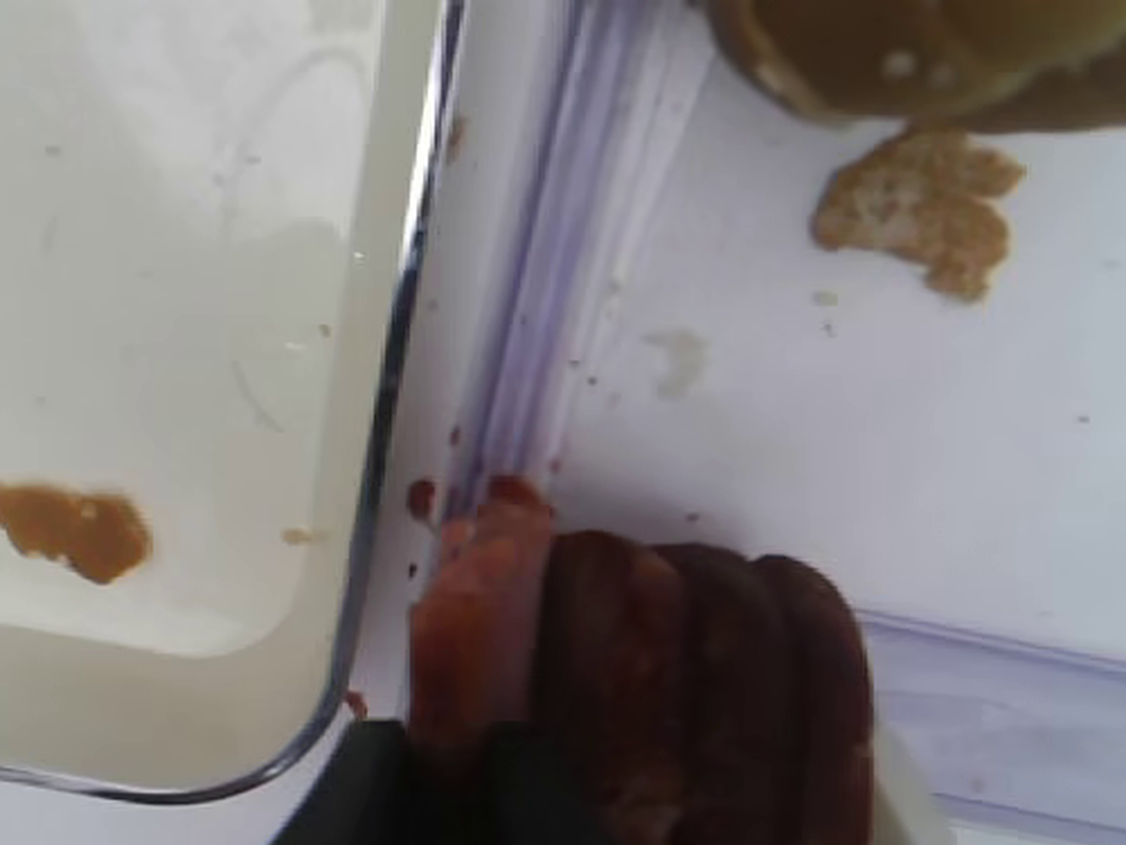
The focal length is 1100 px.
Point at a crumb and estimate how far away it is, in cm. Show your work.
Pixel: (915, 197)
Edges: (841, 170), (1007, 234)
Size in the image = sqrt((1007 - 841)^2 + (234 - 170)^2) = 178 px
True size ≈ 2.4 cm
Depth = focal length * true size / size in the image = 1100 * 2.4 / 178 = 14.8 cm
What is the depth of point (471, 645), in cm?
11.2
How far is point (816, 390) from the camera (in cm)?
15.9
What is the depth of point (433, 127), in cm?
13.4
